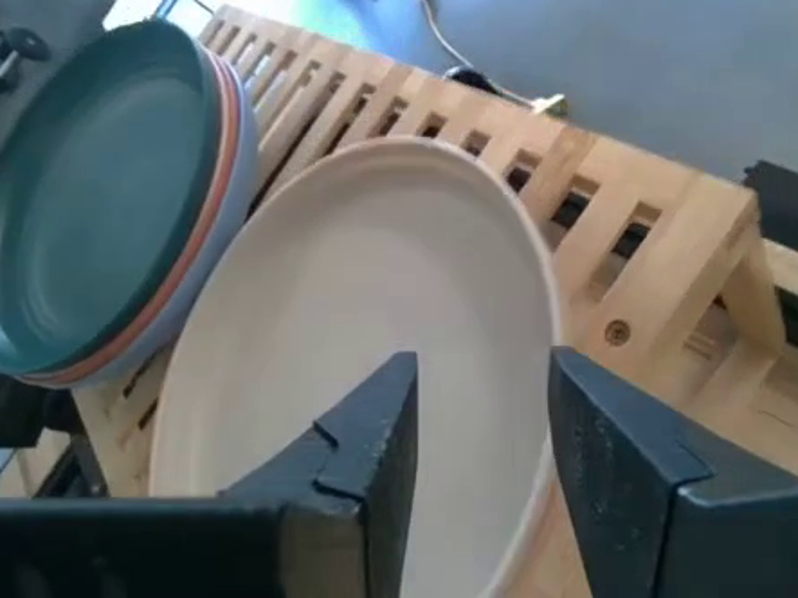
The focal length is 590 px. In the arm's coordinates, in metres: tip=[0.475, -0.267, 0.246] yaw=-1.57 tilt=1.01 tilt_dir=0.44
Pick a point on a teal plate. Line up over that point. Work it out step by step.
Teal plate: pixel (94, 191)
Going straight down, the gripper lands at: (612, 449)
Offset right in the picture ≈ -0.253 m
Offset up in the picture ≈ 0.163 m
Picture right, in the arm's axes = (cos(yaw), sin(yaw)) = (cos(-1.57), sin(-1.57)) = (0.001, -1.000)
Picture up, in the arm's axes = (-sin(yaw), cos(yaw)) = (1.000, 0.001)
Move = offset right * picture right + offset up * picture up = -0.253 * (0.001, -1.000) + 0.163 * (1.000, 0.001) = (0.163, 0.253) m
Goal = tip + move = (0.475, -0.267) + (0.163, 0.253) = (0.638, -0.014) m
Length of the move = sqrt(0.163^2 + 0.253^2) = 0.301 m
Already lined up (within 0.02 m)? 0.301 >= 0.02, so no
